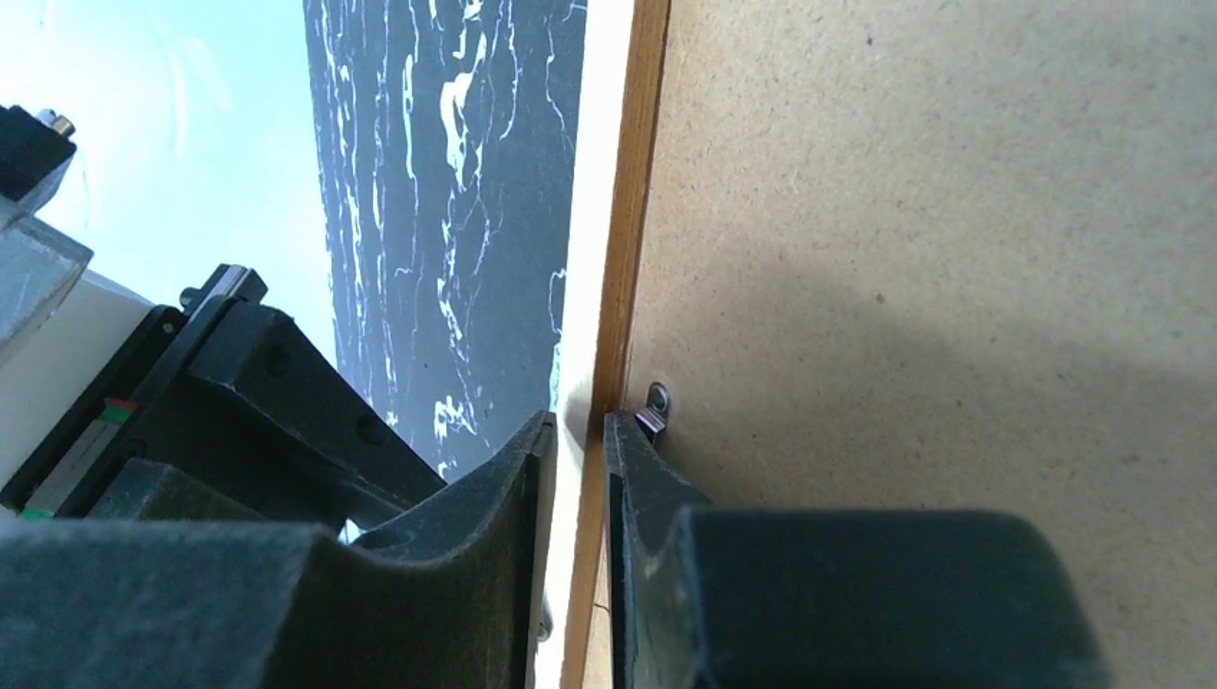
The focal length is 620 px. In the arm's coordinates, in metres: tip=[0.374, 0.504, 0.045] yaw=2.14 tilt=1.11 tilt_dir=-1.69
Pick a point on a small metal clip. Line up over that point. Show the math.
Small metal clip: at (656, 408)
Where the gripper would land: (587, 421)
Gap right in the picture ≈ 0.017 m
Gap up in the picture ≈ 0.007 m
Picture right, in the arm's axes = (cos(yaw), sin(yaw)) = (cos(2.14), sin(2.14)) = (-0.539, 0.842)
Picture up, in the arm's axes = (-sin(yaw), cos(yaw)) = (-0.842, -0.539)
Move = gap right · picture right + gap up · picture up = 0.017 · (-0.539, 0.842) + 0.007 · (-0.842, -0.539) = (-0.015, 0.011) m
Target = tip + move = (0.374, 0.504) + (-0.015, 0.011) = (0.359, 0.515) m
Length of the move = √((-0.015)² + 0.011²) = 0.019 m
Lined up to begin with (within 0.02 m)? 0.019 < 0.02, so yes
